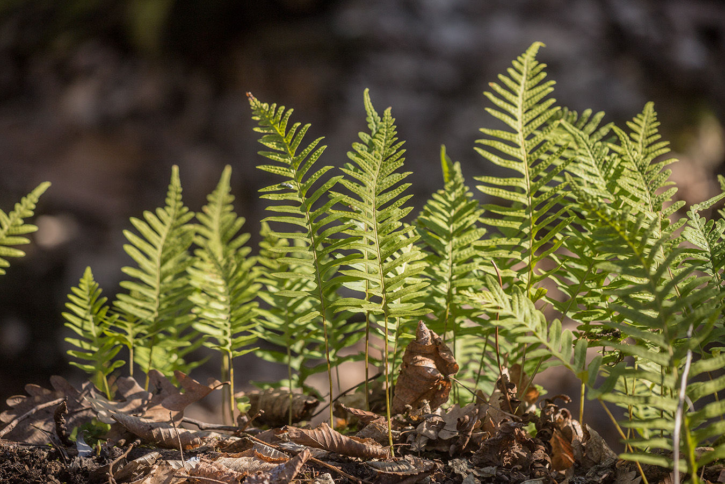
ok so the fallen oak leaf at <168, 432> and the small fern sprout at <92, 332>, which one is further away from the camera in this shot
Use a full sentence. Answer: From the camera's viewpoint, the farther of the fallen oak leaf at <168, 432> and the small fern sprout at <92, 332> is the small fern sprout.
Which one is deeper in the image, the curled dry leaf at <152, 398> or the fern frond at <303, 210>? Use a full sentence. Answer: Of the fern frond at <303, 210> and the curled dry leaf at <152, 398>, the more remote from the camera is the curled dry leaf.
Actual length of the small fern sprout at <92, 332>, please. Use a full sentence. Answer: In the real world, the longest dimension of the small fern sprout at <92, 332> is about 9.6 centimeters.
